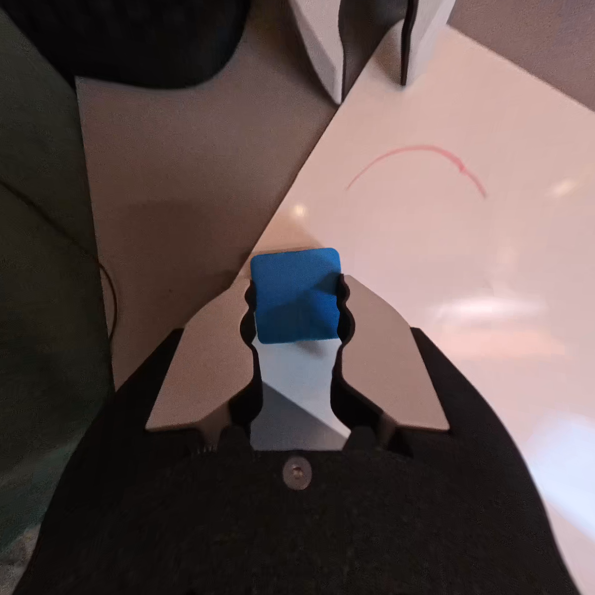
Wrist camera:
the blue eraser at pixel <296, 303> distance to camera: 137 millimeters
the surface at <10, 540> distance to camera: 150 millimeters
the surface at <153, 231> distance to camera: 168 millimeters
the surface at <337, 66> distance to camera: 127 millimeters
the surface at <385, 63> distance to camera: 143 millimeters
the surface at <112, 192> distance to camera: 169 millimeters
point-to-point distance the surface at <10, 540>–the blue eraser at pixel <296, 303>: 224 millimeters
